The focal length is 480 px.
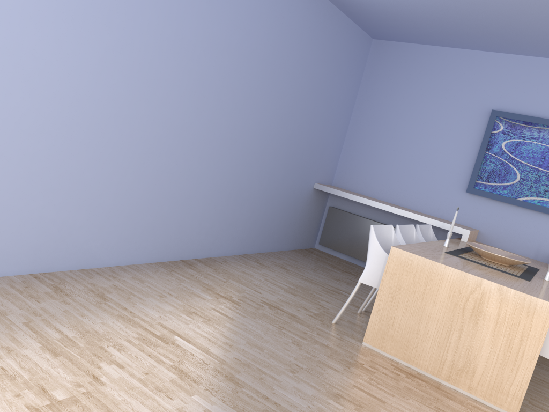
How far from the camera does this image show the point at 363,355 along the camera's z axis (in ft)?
10.2

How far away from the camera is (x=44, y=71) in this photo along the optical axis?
2704 millimetres

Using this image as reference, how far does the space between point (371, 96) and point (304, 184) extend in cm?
141

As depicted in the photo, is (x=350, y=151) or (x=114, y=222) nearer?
(x=114, y=222)

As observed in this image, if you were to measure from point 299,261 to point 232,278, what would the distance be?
1373 millimetres

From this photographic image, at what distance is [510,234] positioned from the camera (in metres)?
4.92

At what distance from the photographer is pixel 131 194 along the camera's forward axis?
137 inches

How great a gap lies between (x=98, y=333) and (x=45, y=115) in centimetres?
130

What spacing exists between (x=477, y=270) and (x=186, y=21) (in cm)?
265

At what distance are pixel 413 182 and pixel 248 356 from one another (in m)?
3.50

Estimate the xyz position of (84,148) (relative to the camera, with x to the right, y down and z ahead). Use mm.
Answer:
(-1218, -370, 3054)

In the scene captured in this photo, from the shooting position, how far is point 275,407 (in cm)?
223

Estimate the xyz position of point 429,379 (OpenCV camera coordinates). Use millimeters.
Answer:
(981, 1097, 3015)

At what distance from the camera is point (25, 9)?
253cm

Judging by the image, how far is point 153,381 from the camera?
2180 mm

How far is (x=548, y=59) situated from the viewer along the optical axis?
4.78 m

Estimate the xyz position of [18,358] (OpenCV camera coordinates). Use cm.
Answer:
(-112, 67, 208)

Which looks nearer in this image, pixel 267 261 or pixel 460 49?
pixel 267 261

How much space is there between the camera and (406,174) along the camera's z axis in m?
5.54

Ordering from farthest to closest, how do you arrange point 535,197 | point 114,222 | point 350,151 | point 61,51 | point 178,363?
point 350,151
point 535,197
point 114,222
point 61,51
point 178,363

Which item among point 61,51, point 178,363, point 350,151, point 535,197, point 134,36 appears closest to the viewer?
point 178,363

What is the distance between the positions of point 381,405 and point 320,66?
3572 mm

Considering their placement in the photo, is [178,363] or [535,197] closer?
[178,363]
